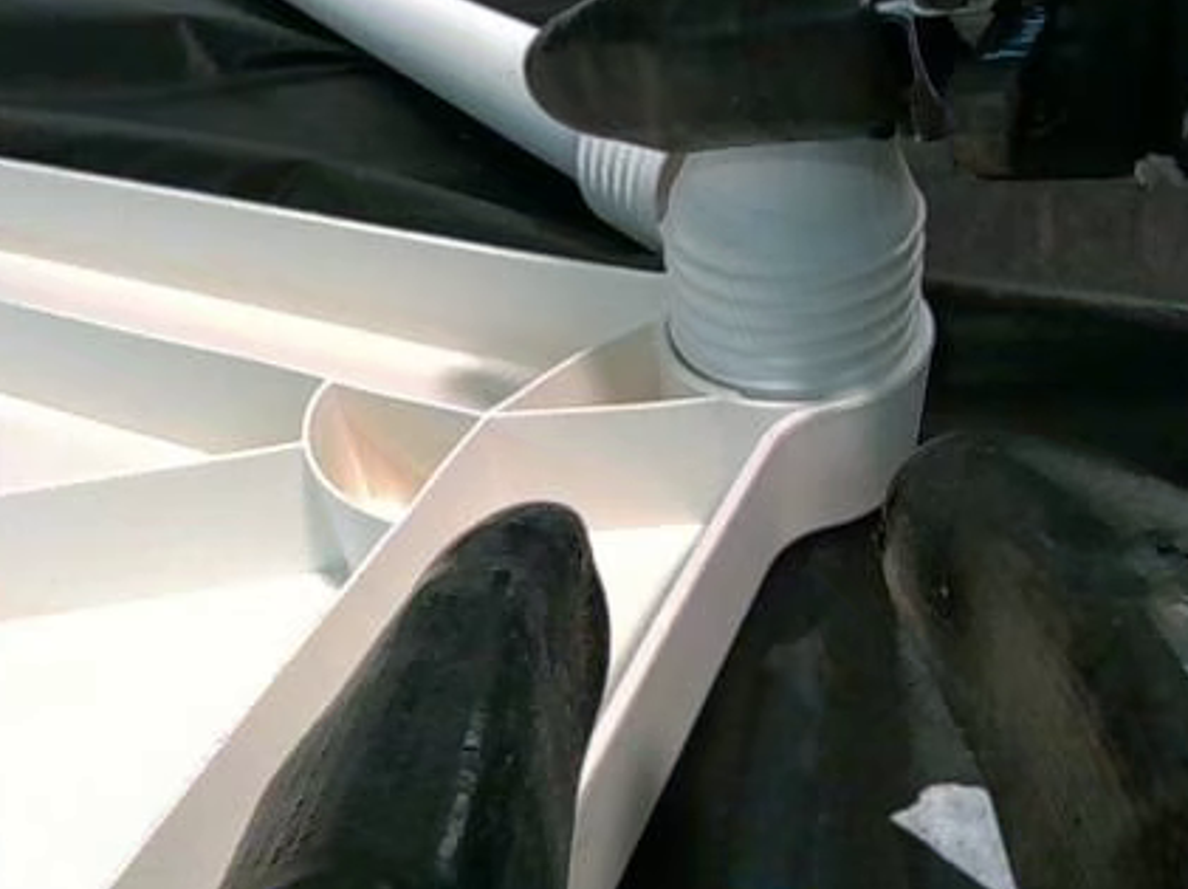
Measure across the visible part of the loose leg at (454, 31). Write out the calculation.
Real span ~ 2.9 cm
Edge pixels: (420, 82), (474, 3)
Span in pixels = sqrt((474 - 420)**2 + (82 - 3)**2) = 96 px
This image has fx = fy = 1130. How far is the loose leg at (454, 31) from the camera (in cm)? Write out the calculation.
Depth = focal length * real span / span in pixels = 1130 * 2.9 / 96 = 34.1 cm
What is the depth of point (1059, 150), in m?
0.15
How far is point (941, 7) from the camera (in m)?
0.14
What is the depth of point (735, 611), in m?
0.18
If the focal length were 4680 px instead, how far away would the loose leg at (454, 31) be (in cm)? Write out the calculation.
Depth = focal length * real span / span in pixels = 4680 * 2.9 / 96 = 141.4 cm
